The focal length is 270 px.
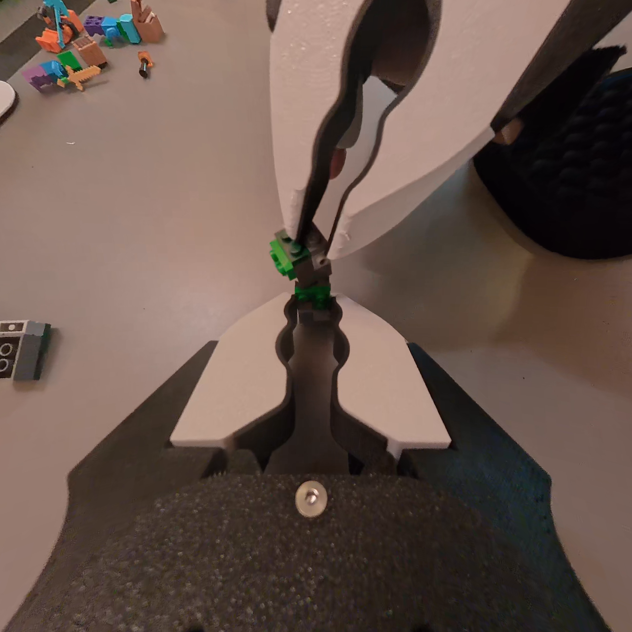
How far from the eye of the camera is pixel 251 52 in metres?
0.242

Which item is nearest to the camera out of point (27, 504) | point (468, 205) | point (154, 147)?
point (27, 504)

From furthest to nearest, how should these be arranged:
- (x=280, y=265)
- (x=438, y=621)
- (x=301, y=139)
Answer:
(x=280, y=265)
(x=301, y=139)
(x=438, y=621)

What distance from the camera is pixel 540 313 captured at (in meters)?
0.153

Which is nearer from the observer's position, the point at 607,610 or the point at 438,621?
the point at 438,621

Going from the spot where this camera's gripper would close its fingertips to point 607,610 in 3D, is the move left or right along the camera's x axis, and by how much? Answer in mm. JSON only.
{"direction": "right", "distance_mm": 121}

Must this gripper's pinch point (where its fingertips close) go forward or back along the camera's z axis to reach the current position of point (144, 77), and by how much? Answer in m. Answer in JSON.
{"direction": "forward", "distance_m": 0.089}

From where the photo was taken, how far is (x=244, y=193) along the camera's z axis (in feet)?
0.619

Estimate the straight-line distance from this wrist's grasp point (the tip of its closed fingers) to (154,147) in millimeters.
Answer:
184

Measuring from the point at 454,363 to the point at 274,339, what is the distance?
105 millimetres

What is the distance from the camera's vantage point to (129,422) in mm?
65

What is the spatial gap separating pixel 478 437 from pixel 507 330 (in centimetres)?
11.2

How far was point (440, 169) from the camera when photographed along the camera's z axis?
72 millimetres

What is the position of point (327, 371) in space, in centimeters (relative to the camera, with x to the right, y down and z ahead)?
(0.6, 3.0, 14.6)

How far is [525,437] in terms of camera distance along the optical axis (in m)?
0.132

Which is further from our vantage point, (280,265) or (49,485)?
(49,485)

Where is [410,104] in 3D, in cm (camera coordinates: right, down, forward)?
(2.4, -5.4, 6.7)

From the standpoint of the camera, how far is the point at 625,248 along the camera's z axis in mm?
155

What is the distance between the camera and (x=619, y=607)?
4.31 inches

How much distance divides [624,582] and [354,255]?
0.634 feet

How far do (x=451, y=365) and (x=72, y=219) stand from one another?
10.43 inches

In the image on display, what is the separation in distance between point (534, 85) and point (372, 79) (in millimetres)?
222

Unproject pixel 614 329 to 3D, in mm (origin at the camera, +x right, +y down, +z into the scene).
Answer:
(167, 7, 148)

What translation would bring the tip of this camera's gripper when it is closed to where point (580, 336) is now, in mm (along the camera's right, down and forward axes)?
(149, 21, 4)

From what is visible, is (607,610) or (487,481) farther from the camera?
(607,610)

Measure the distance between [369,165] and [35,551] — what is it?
0.213 metres

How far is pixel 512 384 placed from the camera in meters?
0.141
